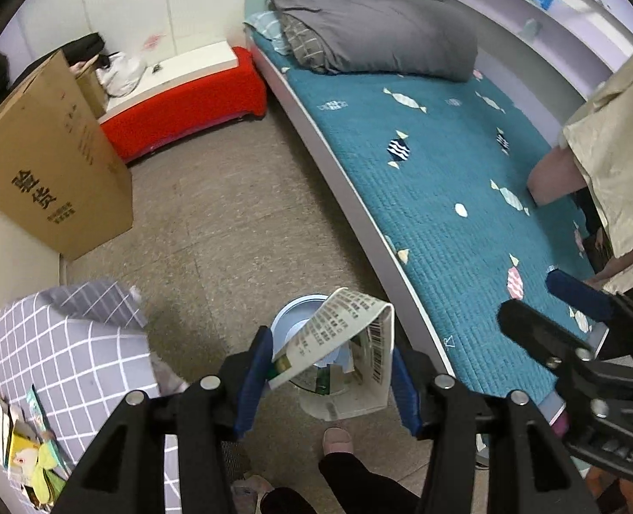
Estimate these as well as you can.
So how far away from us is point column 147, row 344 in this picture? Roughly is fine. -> ~23 cm.
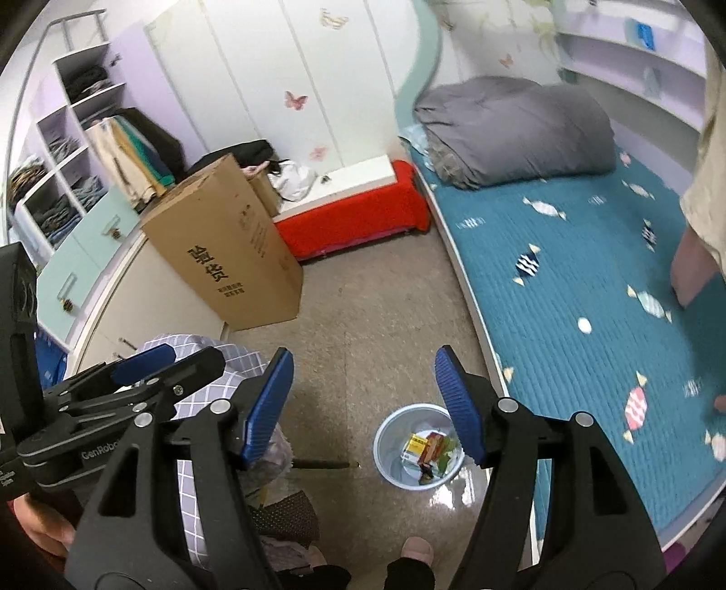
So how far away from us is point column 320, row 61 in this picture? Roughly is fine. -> ~111 cm.
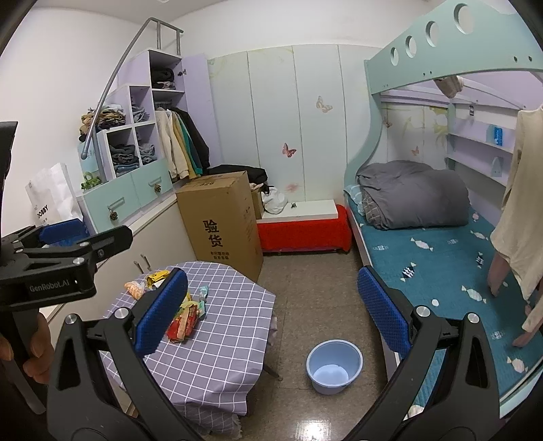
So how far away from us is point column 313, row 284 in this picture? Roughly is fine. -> ~150 cm.
